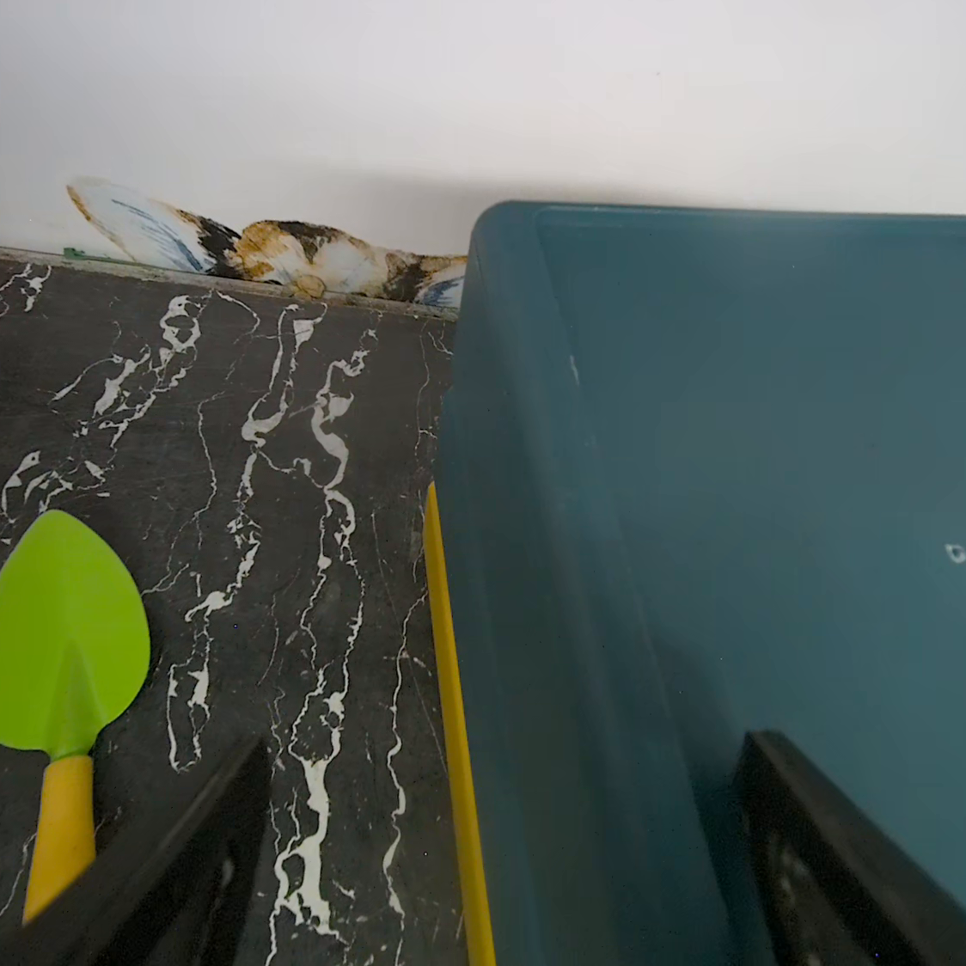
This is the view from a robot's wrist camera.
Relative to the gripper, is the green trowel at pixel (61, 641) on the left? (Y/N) Y.
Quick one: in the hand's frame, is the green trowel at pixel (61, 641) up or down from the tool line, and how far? Shift 11.3 cm down.
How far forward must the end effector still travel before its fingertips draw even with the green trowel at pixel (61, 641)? It's 13.9 cm.
